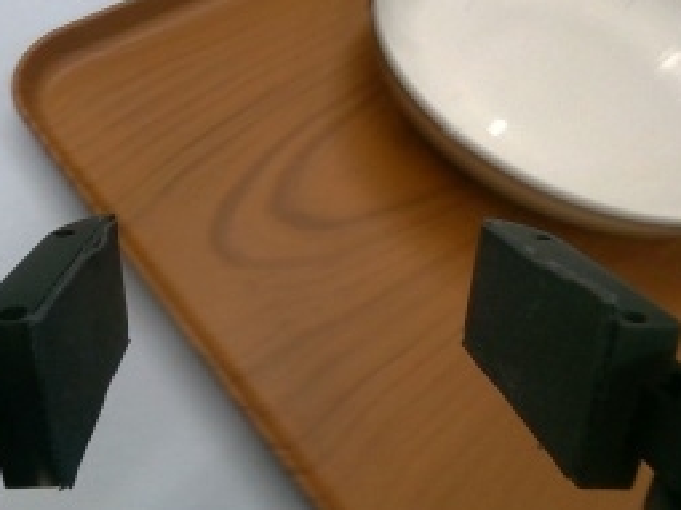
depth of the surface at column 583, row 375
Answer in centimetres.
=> 8.5 cm
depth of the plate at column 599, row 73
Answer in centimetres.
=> 28.0 cm
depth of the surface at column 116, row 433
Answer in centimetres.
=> 16.0 cm
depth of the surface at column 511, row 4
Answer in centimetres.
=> 29.0 cm
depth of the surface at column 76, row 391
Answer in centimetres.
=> 8.0 cm
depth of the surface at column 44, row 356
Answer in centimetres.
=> 7.0 cm
